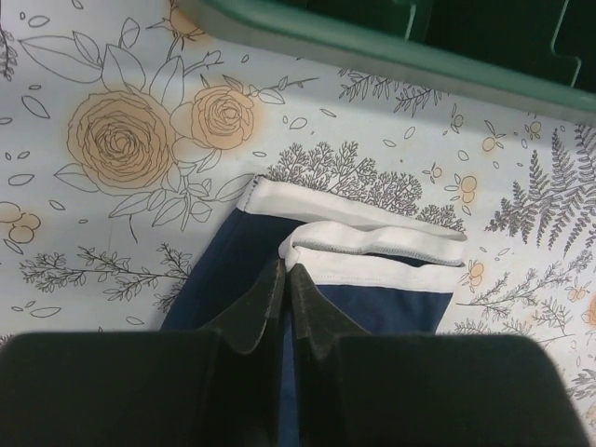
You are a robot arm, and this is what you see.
Between the surface at (x=554, y=71) and the surface at (x=109, y=241), the more distant from the lens is the surface at (x=109, y=241).
In camera coordinates, the surface at (x=191, y=267) has a depth of 16.9 centimeters.
The distance from the camera to the surface at (x=587, y=318) comes out to 28.9 centimeters.
